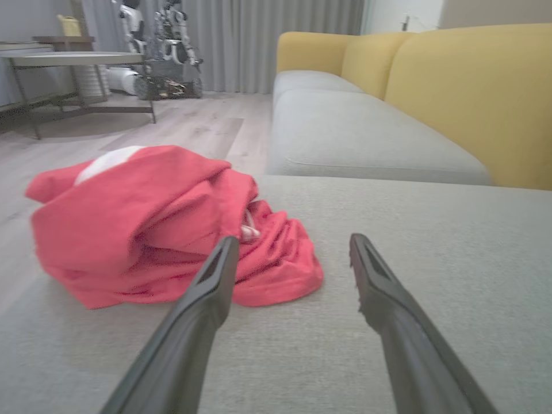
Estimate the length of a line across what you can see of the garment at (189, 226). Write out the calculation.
Physical span ≈ 22.0 cm
Edge pixels: (31, 228), (301, 225)
Apparent span = √((301 - 31)² + (228 - 225)²) = 270 px
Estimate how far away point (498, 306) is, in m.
0.248
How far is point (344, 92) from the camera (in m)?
1.429
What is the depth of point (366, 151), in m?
0.688
